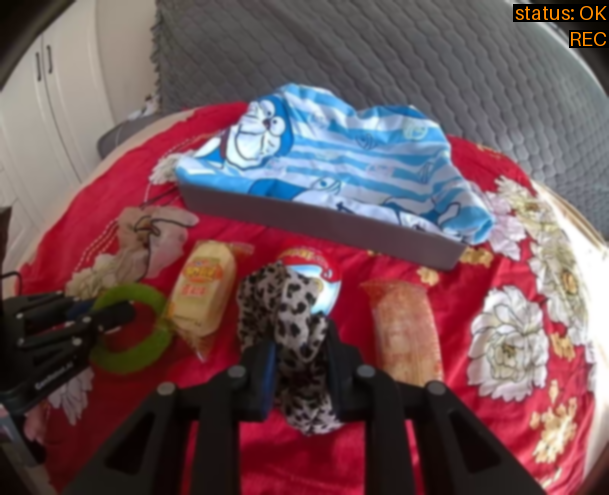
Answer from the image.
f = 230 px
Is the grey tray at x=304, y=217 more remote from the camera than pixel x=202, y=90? no
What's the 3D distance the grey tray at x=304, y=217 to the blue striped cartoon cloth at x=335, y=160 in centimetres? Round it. 14 centimetres
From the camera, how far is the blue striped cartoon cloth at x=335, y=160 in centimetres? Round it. 29 centimetres
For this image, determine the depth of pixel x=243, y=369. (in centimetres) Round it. 8 centimetres
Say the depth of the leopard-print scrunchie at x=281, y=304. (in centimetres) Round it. 10 centimetres
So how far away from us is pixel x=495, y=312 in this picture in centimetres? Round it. 14 centimetres
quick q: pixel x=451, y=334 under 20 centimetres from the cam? yes
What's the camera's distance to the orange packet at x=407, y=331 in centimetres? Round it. 13 centimetres
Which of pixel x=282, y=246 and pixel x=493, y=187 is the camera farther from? pixel x=493, y=187
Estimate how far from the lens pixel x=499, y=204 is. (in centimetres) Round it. 23 centimetres
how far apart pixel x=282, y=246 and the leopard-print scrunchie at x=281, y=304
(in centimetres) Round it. 11 centimetres
